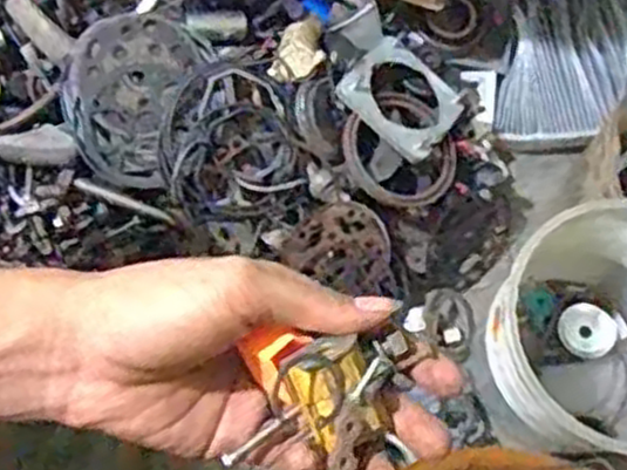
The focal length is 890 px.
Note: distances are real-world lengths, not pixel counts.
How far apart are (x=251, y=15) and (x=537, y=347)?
36.5 cm

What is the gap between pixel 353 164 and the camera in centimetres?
70.0

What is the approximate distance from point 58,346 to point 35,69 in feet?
1.354

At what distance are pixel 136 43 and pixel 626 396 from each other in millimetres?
479

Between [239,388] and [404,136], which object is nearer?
[239,388]

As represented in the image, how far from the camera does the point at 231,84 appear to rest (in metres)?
0.673

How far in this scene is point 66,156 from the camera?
677mm

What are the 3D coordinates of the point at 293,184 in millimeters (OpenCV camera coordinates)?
(-16, -40, 692)

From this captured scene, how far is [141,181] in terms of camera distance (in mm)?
669

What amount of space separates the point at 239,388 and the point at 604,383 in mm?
460

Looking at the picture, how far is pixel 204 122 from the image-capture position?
0.669 meters

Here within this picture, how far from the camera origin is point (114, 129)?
0.667 metres

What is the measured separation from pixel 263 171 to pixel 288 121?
44 millimetres

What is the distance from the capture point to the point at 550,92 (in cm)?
80.1

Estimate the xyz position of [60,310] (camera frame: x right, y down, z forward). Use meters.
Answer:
(-0.096, 0.028, 0.336)

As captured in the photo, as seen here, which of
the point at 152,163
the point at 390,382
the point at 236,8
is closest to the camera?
the point at 390,382

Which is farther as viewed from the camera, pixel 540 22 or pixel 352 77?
pixel 540 22

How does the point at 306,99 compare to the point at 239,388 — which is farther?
the point at 306,99

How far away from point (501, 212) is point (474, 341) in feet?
0.360

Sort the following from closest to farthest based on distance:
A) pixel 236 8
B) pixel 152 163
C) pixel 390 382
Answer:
pixel 390 382
pixel 152 163
pixel 236 8

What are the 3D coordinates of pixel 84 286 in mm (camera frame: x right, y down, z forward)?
(-87, 20, 338)

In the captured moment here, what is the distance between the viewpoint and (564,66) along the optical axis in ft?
2.656

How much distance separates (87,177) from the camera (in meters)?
0.687
